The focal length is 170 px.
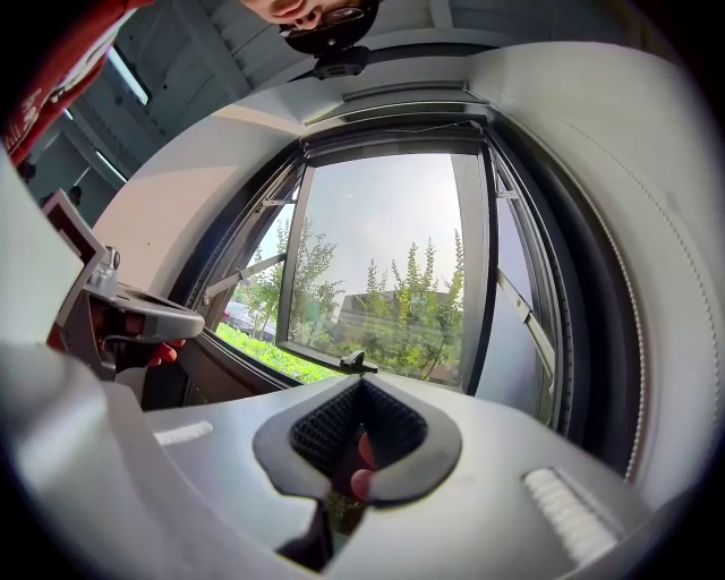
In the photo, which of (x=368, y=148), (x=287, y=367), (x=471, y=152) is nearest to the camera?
(x=471, y=152)

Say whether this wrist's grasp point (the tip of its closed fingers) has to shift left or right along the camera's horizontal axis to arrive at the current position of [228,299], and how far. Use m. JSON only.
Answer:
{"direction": "left", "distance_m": 0.389}

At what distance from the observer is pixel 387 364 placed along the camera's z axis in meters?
0.509

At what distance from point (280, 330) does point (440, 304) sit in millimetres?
567

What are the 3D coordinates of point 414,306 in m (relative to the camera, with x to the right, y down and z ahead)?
(0.155, 0.049, 0.494)

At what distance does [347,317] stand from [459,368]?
382mm

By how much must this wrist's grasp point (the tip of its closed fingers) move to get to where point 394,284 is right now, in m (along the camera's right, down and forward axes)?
(0.108, -0.068, 0.408)

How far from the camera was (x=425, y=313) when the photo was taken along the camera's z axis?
0.482 metres

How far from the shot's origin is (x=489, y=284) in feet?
1.244

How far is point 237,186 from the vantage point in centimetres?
39.9

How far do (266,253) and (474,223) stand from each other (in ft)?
2.218

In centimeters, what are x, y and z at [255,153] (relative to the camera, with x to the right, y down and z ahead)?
(-34.3, -44.2, 41.5)

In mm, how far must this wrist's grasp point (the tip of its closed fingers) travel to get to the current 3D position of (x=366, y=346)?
448

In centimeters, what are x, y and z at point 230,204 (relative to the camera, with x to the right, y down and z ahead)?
(-37.5, -24.5, 39.1)

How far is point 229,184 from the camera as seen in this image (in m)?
0.372

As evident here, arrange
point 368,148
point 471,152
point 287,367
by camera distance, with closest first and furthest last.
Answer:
point 471,152
point 368,148
point 287,367

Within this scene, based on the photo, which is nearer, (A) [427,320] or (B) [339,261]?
(A) [427,320]

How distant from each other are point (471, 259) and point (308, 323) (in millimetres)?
578

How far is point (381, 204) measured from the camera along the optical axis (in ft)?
1.757

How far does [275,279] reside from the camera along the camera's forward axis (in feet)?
1.974

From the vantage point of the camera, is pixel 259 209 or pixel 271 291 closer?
pixel 259 209

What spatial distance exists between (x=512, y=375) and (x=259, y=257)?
30.72 inches

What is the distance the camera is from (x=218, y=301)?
403mm

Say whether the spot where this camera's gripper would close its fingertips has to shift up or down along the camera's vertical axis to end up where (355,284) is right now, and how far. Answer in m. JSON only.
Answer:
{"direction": "up", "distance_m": 0.069}

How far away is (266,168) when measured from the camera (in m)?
0.464

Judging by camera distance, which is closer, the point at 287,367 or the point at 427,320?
the point at 427,320

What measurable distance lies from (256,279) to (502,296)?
71.0 cm
